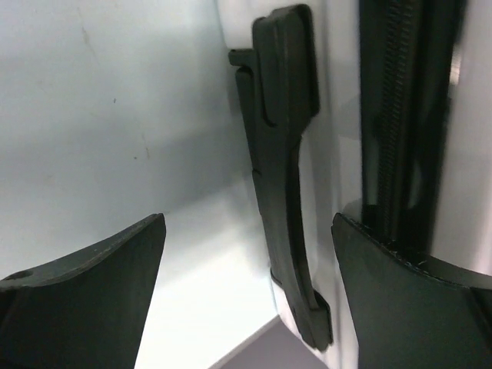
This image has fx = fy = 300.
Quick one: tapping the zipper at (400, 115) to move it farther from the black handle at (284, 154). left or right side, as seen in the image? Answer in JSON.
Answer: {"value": "left"}
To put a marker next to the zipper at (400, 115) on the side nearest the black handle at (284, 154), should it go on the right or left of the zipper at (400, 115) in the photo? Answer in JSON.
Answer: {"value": "left"}
